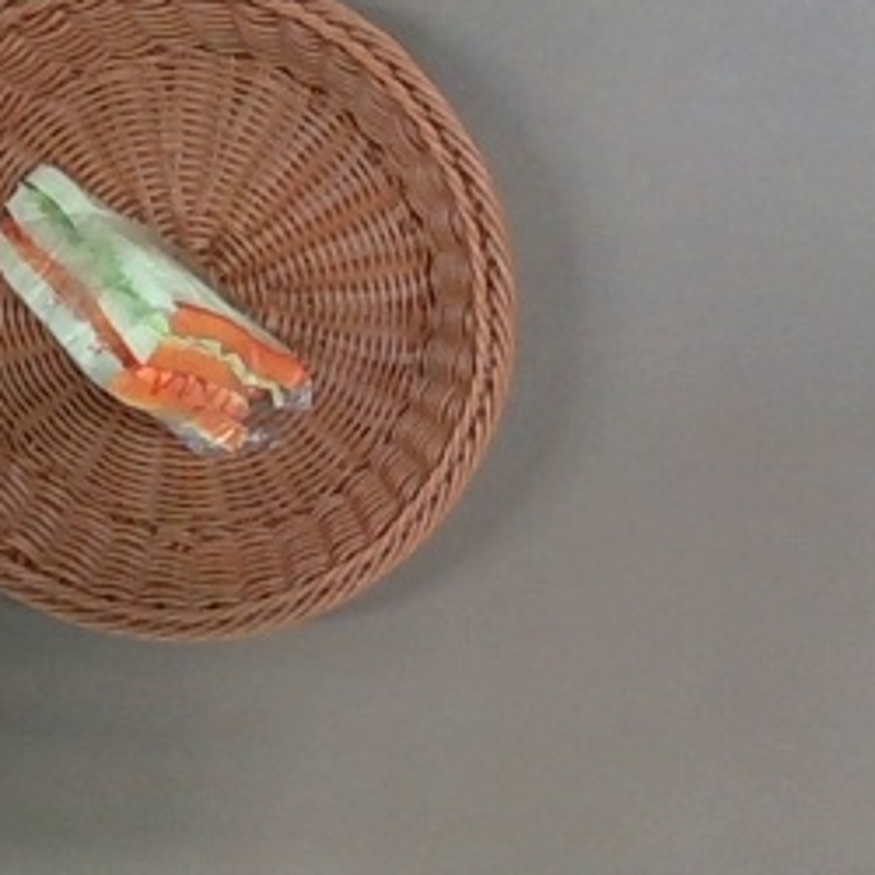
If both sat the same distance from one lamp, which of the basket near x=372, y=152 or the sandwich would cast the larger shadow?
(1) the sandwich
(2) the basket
(2)
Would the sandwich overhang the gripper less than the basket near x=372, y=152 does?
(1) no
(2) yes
(2)
